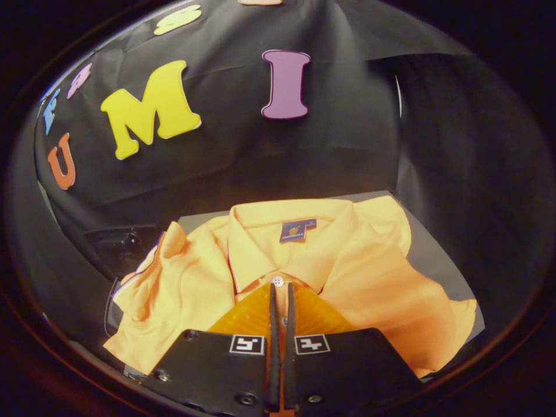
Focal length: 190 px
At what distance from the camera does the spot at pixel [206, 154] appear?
approx. 54.0 cm
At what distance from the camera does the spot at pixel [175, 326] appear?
approx. 11.0 cm
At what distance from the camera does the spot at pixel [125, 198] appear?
approx. 57.2 cm
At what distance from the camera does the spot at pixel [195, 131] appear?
approx. 48.5 cm
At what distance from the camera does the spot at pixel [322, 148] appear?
approx. 55.0 cm
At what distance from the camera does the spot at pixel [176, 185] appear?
approx. 58.3 cm
